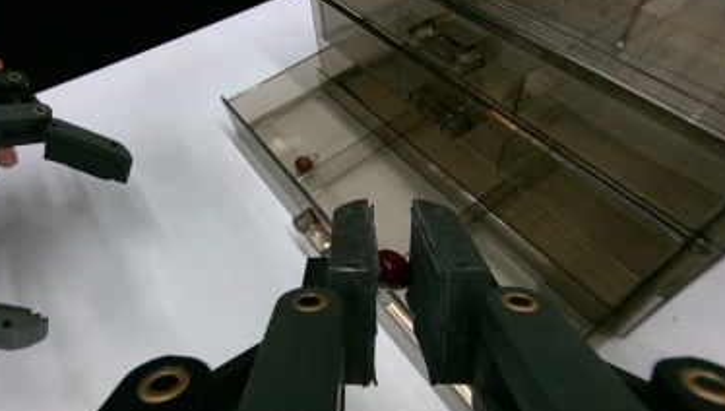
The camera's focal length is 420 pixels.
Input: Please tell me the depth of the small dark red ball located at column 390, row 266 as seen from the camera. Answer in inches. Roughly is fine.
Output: About 4 inches
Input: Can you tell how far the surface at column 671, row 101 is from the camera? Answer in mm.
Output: About 119 millimeters
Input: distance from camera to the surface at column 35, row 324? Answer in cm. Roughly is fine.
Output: About 15 centimeters
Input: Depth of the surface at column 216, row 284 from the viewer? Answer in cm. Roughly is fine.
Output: About 21 centimeters
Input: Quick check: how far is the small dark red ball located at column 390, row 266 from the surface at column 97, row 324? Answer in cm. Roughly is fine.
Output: About 18 centimeters
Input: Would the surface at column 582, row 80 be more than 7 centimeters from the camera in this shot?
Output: Yes
